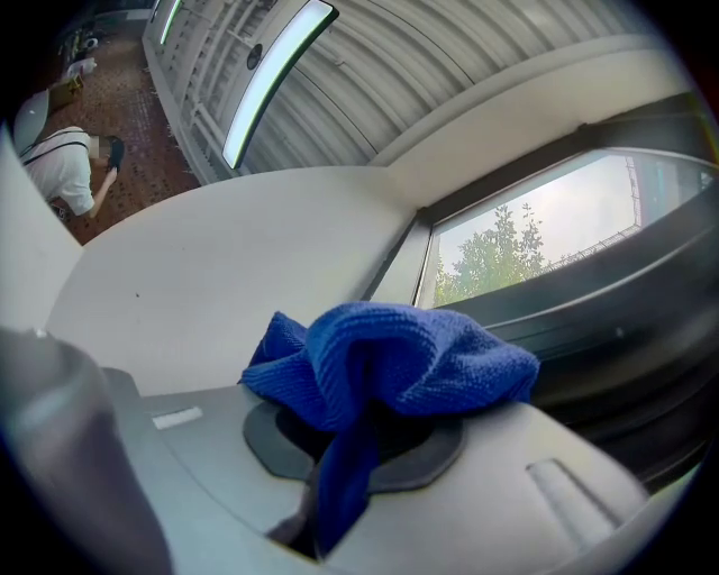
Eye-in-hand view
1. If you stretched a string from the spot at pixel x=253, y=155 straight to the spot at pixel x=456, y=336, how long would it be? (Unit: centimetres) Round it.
206 cm.
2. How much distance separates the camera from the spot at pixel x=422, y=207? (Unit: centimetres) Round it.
80 cm.
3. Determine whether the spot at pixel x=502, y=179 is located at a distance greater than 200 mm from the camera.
Yes.
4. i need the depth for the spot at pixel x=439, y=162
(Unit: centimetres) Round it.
64 cm.
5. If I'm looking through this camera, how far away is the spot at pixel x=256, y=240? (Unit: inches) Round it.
8 in.
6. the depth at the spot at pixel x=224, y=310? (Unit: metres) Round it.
0.15 m.
